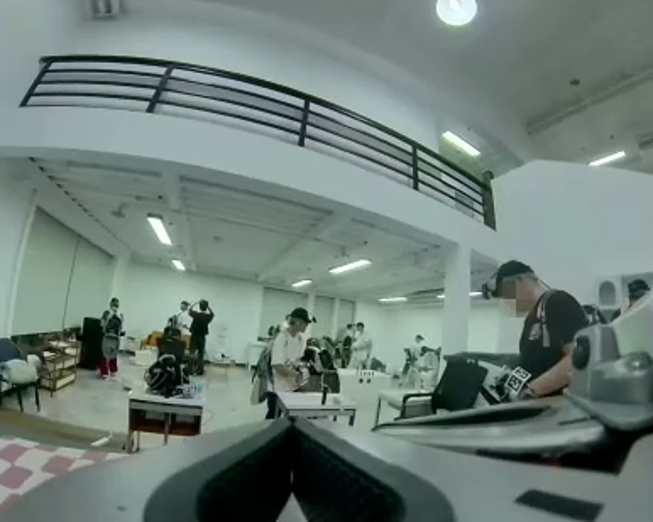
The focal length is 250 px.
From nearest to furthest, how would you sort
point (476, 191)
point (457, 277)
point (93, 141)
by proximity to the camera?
point (93, 141)
point (457, 277)
point (476, 191)

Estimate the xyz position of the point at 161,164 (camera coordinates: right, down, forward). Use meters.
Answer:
(-1.372, -0.871, 1.874)

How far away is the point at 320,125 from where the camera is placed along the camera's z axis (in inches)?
109.85

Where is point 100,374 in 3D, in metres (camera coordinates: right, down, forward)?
(-4.225, 2.049, 3.374)

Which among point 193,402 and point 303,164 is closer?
point 193,402

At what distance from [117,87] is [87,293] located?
14.198ft

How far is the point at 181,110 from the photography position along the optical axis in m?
2.151

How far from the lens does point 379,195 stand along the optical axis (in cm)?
268.1

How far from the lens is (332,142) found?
2.827 meters

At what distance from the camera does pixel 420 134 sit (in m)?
3.701

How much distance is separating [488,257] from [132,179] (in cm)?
478.1

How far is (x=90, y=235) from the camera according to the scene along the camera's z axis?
3.702 m

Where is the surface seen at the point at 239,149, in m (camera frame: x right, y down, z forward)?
(-0.736, -1.000, 2.096)

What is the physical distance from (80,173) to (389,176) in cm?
379.4

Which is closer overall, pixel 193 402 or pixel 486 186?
pixel 193 402

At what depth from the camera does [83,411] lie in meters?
1.937

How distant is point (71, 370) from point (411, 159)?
20.432ft

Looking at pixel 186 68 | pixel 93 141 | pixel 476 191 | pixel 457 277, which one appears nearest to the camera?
pixel 93 141

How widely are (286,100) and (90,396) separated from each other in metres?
4.724

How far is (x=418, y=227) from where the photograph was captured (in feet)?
9.386

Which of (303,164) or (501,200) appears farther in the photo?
(501,200)

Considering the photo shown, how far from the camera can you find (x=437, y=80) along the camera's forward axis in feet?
12.093

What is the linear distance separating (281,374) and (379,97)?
12.833ft
